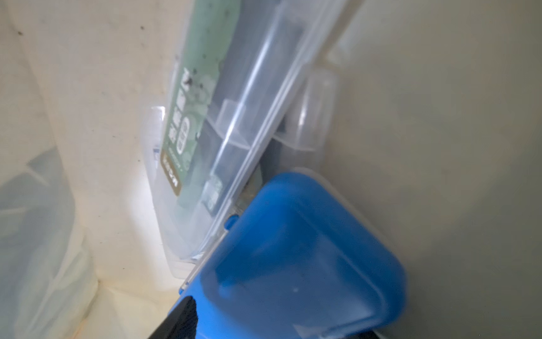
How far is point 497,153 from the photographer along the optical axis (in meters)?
0.052

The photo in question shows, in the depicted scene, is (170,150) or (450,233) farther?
(170,150)

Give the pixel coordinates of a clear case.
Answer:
[203, 121]

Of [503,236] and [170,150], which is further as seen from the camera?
[170,150]

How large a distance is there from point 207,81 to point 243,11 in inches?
1.00

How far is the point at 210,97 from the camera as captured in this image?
82 millimetres

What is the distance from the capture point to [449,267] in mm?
61

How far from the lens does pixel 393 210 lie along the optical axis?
0.239 ft

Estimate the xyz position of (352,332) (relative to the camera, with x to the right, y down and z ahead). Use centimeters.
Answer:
(2.7, 5.0, 6.8)

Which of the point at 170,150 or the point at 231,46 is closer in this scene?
the point at 231,46

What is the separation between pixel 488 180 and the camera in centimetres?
5.4

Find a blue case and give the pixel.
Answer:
(294, 271)

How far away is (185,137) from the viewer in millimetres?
100

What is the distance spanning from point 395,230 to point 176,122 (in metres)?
0.101

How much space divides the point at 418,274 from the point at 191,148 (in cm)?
9.9

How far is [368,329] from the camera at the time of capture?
2.58 inches

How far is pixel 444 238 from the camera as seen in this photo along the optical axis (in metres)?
0.062

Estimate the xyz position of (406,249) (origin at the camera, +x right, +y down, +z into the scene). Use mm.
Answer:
(44, 25, 70)
